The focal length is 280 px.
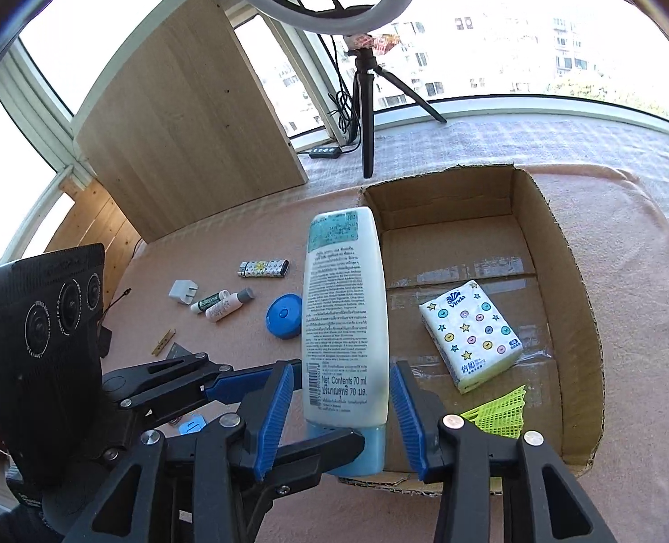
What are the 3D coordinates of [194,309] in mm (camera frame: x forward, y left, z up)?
(368, 205, -53)

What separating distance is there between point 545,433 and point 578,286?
0.359 ft

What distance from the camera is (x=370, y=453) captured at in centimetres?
10.5

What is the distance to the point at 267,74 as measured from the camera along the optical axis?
0.430m

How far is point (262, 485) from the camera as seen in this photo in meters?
0.068

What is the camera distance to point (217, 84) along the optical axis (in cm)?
34.0

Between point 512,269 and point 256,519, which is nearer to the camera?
point 256,519

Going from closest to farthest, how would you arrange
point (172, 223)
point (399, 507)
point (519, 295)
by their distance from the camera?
point (399, 507), point (519, 295), point (172, 223)

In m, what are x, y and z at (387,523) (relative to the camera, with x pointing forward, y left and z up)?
(0.143, -0.040, -0.192)

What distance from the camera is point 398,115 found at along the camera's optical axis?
455mm

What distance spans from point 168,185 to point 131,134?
0.156m

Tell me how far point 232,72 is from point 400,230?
0.351 metres

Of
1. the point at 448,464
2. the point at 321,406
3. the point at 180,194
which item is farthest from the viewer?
the point at 180,194

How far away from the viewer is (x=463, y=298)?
198mm

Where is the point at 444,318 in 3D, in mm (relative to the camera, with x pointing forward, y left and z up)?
(194, -82, -34)

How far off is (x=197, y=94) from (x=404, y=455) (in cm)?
55.5

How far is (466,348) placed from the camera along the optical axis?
17.1 cm

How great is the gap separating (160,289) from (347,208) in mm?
404

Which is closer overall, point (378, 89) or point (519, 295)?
point (519, 295)

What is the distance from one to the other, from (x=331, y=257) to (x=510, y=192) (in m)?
0.220

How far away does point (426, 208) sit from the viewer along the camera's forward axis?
276 millimetres

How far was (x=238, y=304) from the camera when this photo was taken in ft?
1.101

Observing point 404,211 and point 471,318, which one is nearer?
point 471,318
